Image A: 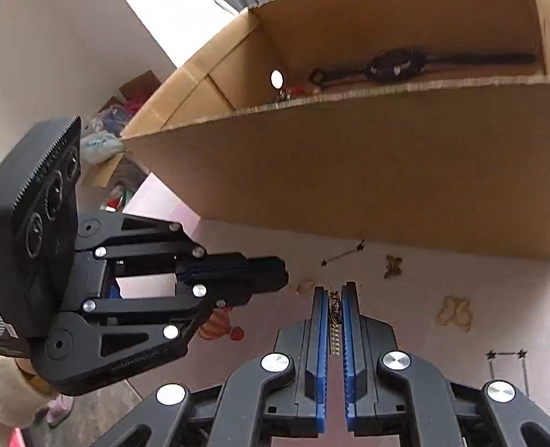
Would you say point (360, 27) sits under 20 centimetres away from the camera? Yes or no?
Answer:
No.
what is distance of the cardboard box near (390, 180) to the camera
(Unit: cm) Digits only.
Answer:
13.9
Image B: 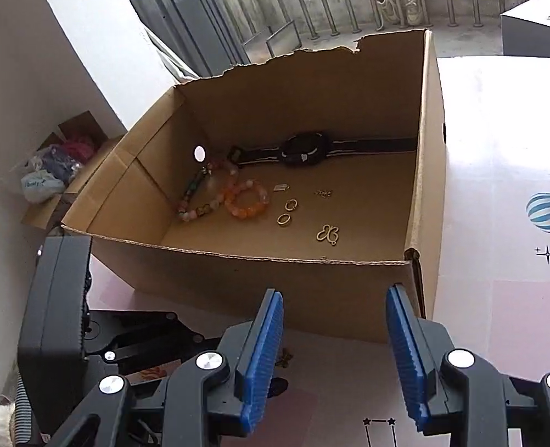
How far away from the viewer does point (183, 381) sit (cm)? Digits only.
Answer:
7.4
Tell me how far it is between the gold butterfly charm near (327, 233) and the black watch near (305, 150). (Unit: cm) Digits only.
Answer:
10.5
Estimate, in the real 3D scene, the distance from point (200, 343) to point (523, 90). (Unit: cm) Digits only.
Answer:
41.4
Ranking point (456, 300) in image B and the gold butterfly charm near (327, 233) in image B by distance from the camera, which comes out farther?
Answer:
gold butterfly charm near (327, 233) in image B
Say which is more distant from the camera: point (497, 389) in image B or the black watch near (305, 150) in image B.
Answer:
black watch near (305, 150) in image B
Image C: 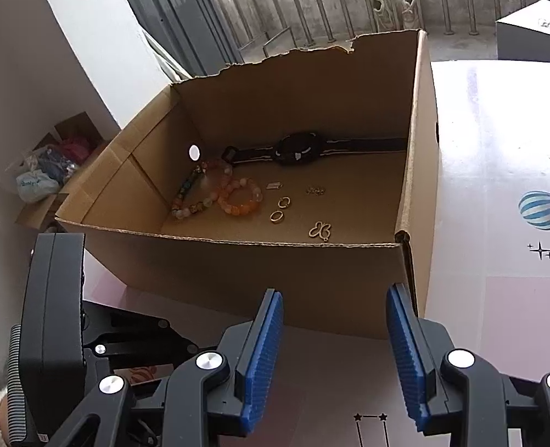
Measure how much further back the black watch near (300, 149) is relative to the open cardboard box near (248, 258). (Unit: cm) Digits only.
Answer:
18.5
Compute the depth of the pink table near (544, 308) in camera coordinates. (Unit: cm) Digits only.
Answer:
16.2
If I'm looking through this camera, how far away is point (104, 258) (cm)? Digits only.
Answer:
28.6
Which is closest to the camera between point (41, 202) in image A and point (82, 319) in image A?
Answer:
point (41, 202) in image A
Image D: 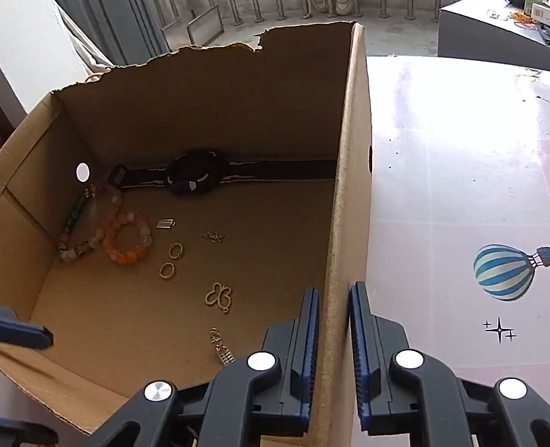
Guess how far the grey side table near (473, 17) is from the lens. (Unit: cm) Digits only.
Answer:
55.4
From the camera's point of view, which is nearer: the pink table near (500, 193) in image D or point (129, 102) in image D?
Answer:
pink table near (500, 193) in image D
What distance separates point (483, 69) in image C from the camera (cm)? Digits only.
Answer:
35.3
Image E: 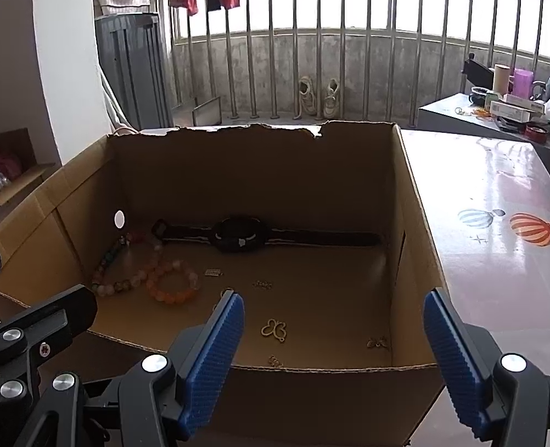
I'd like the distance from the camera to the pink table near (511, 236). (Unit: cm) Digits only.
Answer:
29.9
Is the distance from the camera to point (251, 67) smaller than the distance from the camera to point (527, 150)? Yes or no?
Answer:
No.
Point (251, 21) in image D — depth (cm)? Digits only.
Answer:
181.0
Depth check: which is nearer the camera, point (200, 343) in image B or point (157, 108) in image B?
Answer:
point (200, 343) in image B
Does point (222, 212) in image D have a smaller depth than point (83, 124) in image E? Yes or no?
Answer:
Yes.
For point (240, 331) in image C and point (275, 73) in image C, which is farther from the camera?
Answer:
point (275, 73) in image C
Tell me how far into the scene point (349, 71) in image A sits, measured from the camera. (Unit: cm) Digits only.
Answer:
33.3
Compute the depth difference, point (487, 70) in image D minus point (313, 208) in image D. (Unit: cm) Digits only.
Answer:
6.1
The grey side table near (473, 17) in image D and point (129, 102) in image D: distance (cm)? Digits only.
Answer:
72.2
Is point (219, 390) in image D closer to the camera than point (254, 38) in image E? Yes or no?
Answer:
Yes.
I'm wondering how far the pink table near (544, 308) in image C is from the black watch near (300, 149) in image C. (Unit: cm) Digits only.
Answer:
27.1
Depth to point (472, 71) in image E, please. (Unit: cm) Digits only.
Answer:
122.7
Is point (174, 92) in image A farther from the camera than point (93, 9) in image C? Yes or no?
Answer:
No.
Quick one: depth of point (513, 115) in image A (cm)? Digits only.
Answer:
7.9
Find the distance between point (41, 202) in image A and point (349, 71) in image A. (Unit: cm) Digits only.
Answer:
31.8
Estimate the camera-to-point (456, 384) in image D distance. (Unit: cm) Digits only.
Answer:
6.4
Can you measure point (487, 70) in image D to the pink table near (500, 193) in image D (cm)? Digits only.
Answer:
19.7
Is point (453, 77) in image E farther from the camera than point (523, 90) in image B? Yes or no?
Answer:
Yes.
